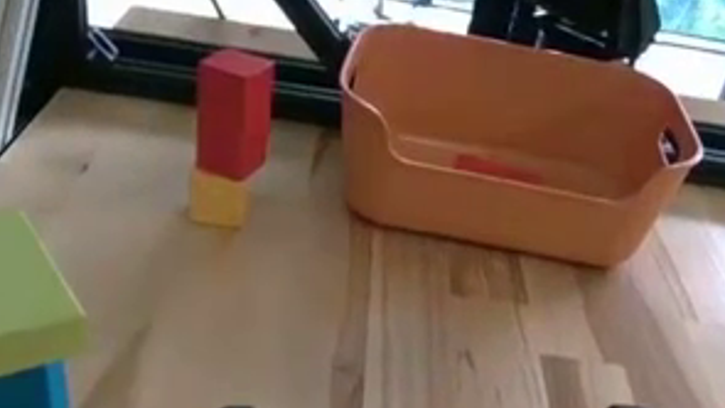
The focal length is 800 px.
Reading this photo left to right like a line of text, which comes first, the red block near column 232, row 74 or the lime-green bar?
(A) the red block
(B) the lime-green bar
(B)
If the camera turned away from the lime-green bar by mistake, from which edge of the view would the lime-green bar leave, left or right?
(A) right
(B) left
(B)
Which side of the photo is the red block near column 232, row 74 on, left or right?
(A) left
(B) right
(A)
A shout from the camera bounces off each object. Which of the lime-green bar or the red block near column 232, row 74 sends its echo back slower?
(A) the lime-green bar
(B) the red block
(B)
